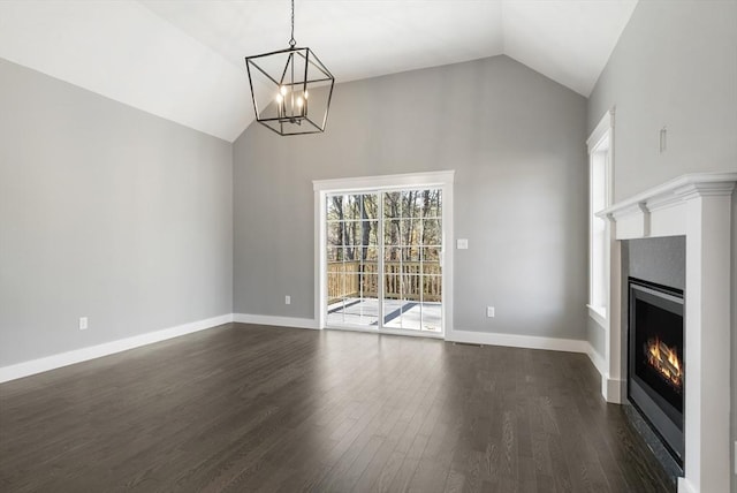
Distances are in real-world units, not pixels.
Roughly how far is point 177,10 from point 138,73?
961 millimetres

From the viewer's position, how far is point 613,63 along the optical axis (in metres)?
3.37

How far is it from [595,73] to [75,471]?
17.2 feet

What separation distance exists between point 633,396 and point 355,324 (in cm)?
365

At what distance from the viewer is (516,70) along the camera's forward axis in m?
4.80

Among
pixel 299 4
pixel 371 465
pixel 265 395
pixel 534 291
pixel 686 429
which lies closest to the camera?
pixel 686 429

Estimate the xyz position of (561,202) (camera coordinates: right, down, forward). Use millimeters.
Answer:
(2300, -529, 4613)

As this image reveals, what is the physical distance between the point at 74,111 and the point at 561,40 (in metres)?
5.05

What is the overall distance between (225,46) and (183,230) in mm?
2533

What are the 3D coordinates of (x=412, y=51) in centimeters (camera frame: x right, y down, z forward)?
(55, -242, 479)

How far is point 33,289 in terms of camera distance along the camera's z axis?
3.80 m

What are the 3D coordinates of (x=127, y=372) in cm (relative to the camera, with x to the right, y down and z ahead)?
(-240, 126, 385)

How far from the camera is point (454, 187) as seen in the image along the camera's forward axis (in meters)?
5.09

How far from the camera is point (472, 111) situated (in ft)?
16.4

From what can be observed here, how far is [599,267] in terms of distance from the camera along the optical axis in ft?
13.9

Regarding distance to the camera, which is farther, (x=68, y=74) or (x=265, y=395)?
(x=68, y=74)

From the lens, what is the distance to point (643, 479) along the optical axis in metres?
2.06

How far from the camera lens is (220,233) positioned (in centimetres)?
619

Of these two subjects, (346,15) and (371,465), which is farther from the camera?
(346,15)

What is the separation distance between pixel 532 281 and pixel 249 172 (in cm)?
455

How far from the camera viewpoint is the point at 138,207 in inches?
192

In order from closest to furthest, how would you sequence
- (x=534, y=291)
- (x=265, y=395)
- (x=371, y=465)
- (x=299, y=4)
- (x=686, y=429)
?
(x=686, y=429)
(x=371, y=465)
(x=265, y=395)
(x=299, y=4)
(x=534, y=291)
